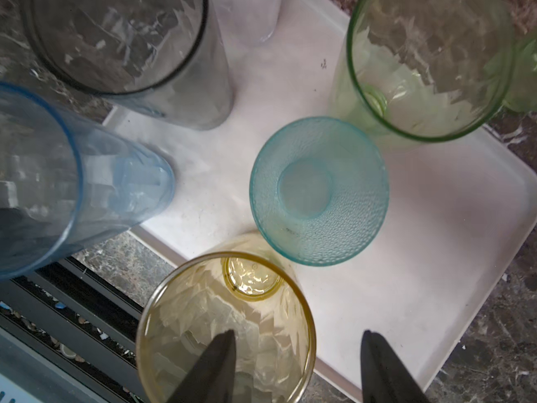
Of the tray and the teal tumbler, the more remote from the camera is the tray.
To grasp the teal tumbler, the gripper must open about 7.8 centimetres.
